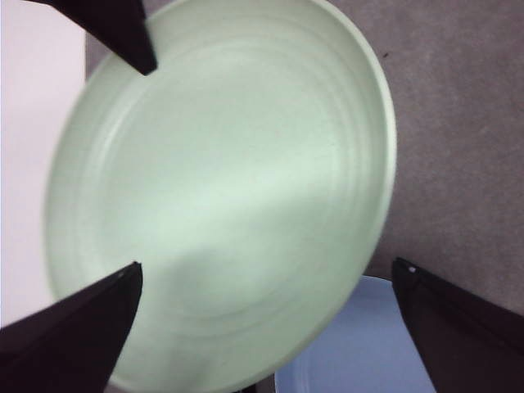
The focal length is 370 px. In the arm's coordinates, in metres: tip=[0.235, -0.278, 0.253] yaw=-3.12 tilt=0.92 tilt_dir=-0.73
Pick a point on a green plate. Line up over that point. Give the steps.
Green plate: at (220, 187)
Where the gripper would land: (311, 272)
Offset right in the image ≈ -0.052 m
Offset up in the image ≈ 0.043 m
Image right, in the arm's axes = (cos(yaw), sin(yaw)) = (cos(-3.12), sin(-3.12)) = (-1.000, -0.022)
Image up, in the arm's axes = (-sin(yaw), cos(yaw)) = (0.022, -1.000)
Move = offset right × image right + offset up × image up = -0.052 × (-1.000, -0.022) + 0.043 × (0.022, -1.000) = (0.053, -0.042) m
Goal = tip + move = (0.235, -0.278) + (0.053, -0.042) = (0.288, -0.320) m
Distance to move = √(0.053² + (-0.042)²) = 0.068 m
Lined up before moving (within 0.02 m)? 0.068 ≥ 0.02, so no
